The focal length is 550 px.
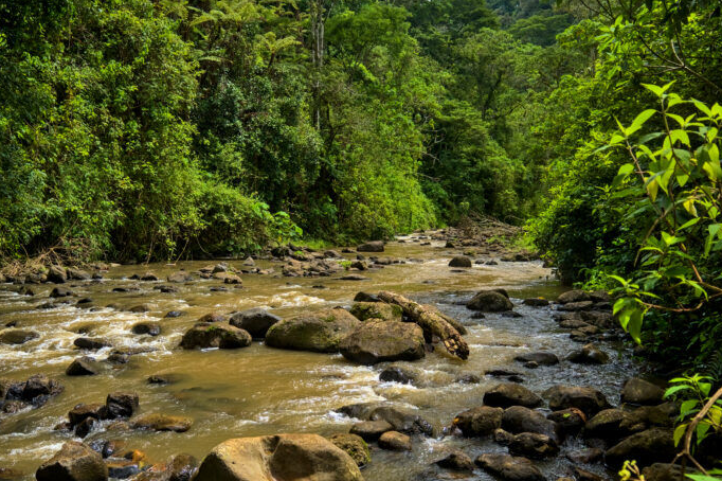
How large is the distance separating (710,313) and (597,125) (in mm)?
3888

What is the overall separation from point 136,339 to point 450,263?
11105mm

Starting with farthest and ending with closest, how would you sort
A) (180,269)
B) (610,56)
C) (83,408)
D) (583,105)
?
(180,269), (583,105), (610,56), (83,408)

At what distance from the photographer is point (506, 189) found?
3639 cm

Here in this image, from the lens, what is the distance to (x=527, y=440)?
15.7 feet

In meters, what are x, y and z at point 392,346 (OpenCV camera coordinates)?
(0.40, 1.42, 7.42)

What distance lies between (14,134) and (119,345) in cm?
541

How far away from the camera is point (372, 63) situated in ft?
98.9

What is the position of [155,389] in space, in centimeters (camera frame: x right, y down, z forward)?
(-234, 169, 609)

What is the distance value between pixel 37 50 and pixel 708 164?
11.9m

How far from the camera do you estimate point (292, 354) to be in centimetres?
764

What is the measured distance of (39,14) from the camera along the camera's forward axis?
32.3 feet

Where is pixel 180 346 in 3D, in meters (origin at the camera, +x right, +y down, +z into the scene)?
(-2.63, 1.55, 7.84)

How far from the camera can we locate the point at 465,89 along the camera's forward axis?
128 feet

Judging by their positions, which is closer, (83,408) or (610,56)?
(83,408)

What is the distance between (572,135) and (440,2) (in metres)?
35.7

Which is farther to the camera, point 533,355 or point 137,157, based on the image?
point 137,157

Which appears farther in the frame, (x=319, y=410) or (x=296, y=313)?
(x=296, y=313)

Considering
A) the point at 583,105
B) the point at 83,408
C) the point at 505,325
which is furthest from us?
the point at 583,105

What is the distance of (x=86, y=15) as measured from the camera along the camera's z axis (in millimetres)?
14279

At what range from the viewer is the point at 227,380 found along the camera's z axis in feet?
21.3

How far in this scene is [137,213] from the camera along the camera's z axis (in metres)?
15.6

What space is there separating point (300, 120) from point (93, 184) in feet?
33.0
